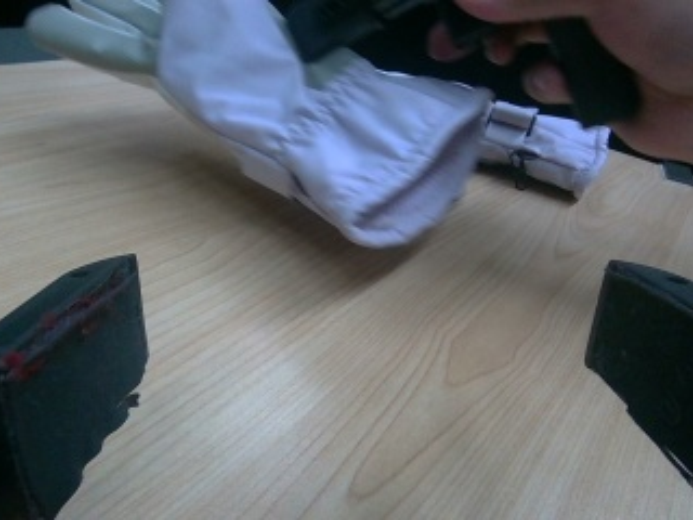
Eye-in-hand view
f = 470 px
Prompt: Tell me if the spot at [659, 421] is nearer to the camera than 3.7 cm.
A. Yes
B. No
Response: B. No

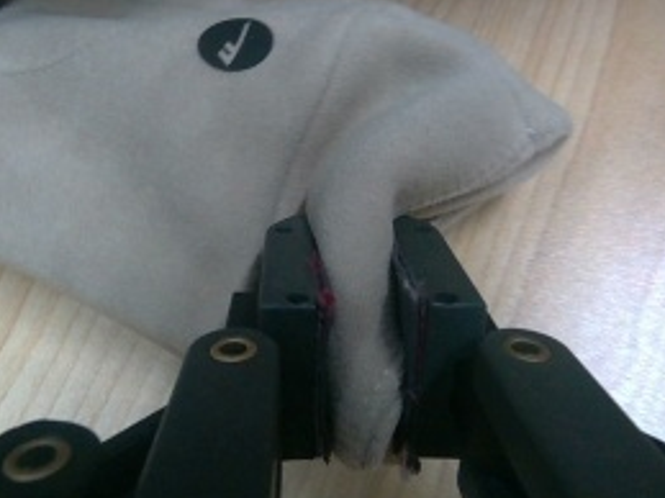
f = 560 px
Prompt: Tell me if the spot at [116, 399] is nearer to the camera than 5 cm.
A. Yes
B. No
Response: B. No

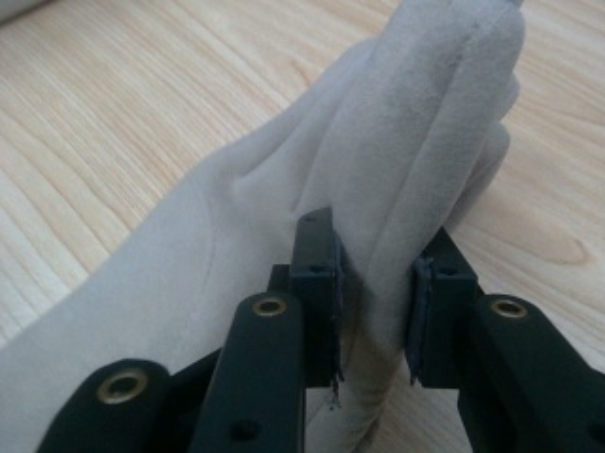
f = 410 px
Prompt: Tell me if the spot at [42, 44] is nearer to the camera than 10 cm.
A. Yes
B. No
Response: B. No

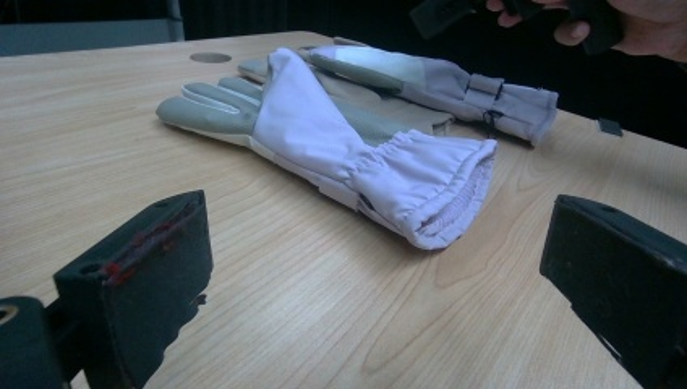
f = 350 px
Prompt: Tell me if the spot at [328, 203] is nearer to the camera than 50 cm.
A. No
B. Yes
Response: B. Yes

